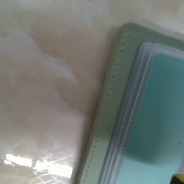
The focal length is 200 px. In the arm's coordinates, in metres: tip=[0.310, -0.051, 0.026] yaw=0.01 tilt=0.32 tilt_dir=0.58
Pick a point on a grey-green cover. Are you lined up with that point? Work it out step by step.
Grey-green cover: at (103, 120)
Where the gripper would land: (71, 165)
Gap right in the picture ≈ 0.016 m
Gap up in the picture ≈ 0.027 m
Picture right, in the arm's axes = (cos(yaw), sin(yaw)) = (cos(0.01), sin(0.01)) = (1.000, 0.010)
Picture up, in the arm's axes = (-sin(yaw), cos(yaw)) = (-0.010, 1.000)
Move = gap right × picture right + gap up × picture up = 0.016 × (1.000, 0.010) + 0.027 × (-0.010, 1.000) = (0.016, 0.027) m
New position = tip + move = (0.310, -0.051) + (0.016, 0.027) = (0.326, -0.024) m
Distance to move = √(0.016² + 0.027²) = 0.031 m
Lined up (within 0.02 m)? 0.031 ≥ 0.02, so no
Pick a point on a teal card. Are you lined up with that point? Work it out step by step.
Teal card: at (170, 115)
Where the gripper would land: (71, 165)
Gap right in the picture ≈ 0.050 m
Gap up in the picture ≈ 0.028 m
Picture right, in the arm's axes = (cos(yaw), sin(yaw)) = (cos(0.01), sin(0.01)) = (1.000, 0.010)
Picture up, in the arm's axes = (-sin(yaw), cos(yaw)) = (-0.010, 1.000)
Move = gap right × picture right + gap up × picture up = 0.050 × (1.000, 0.010) + 0.028 × (-0.010, 1.000) = (0.050, 0.029) m
New position = tip + move = (0.310, -0.051) + (0.050, 0.029) = (0.360, -0.022) m
Distance to move = √(0.050² + 0.029²) = 0.058 m
Lined up (within 0.02 m)? 0.058 ≥ 0.02, so no
